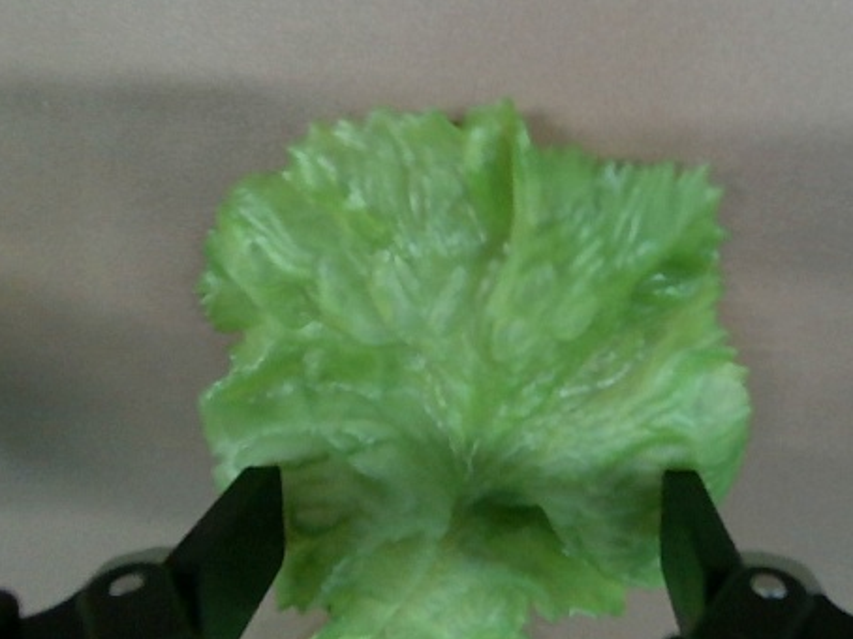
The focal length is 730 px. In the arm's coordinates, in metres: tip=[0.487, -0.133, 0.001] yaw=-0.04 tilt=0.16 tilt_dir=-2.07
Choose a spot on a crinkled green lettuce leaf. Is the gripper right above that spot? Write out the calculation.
Crinkled green lettuce leaf: at (476, 367)
Where the gripper would land: (479, 493)
Gap right in the picture ≈ 0.002 m
Gap up in the picture ≈ 0.039 m
Picture right, in the arm's axes = (cos(yaw), sin(yaw)) = (cos(-0.04), sin(-0.04)) = (0.999, -0.040)
Picture up, in the arm's axes = (-sin(yaw), cos(yaw)) = (0.040, 0.999)
Move = gap right × picture right + gap up × picture up = 0.002 × (0.999, -0.040) + 0.039 × (0.040, 0.999) = (0.004, 0.039) m
New position = tip + move = (0.487, -0.133) + (0.004, 0.039) = (0.491, -0.094) m
Distance to move = √(0.004² + 0.039²) = 0.039 m
Lined up (within 0.02 m)? 0.039 ≥ 0.02, so no
